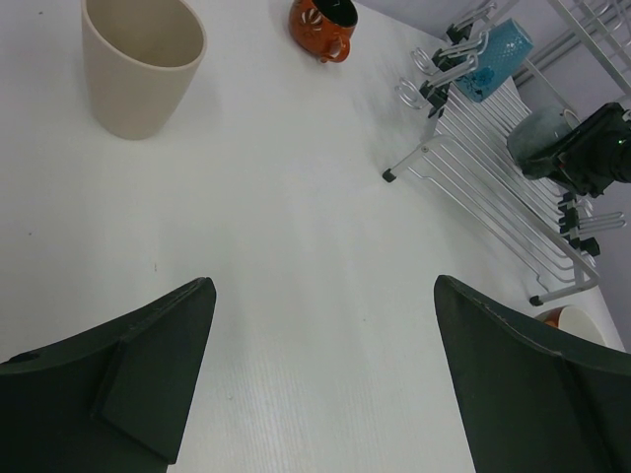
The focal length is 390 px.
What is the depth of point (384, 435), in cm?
35.5
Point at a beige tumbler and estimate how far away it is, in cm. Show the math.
Pixel: (143, 44)
Opposite edges: (85, 69), (196, 69)
Size in pixels = 196 - 85 = 111 px
Real size ≈ 7.9 cm
Distance = focal length * real size / size in pixels = 390 * 7.9 / 111 = 27.8 cm
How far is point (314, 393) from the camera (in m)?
0.334
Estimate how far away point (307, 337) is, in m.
0.350
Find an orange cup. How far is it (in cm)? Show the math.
Pixel: (320, 24)
Opposite edges: (290, 31), (353, 31)
Size in pixels = 353 - 290 = 63 px
Real size ≈ 7.8 cm
Distance = focal length * real size / size in pixels = 390 * 7.8 / 63 = 48.3 cm
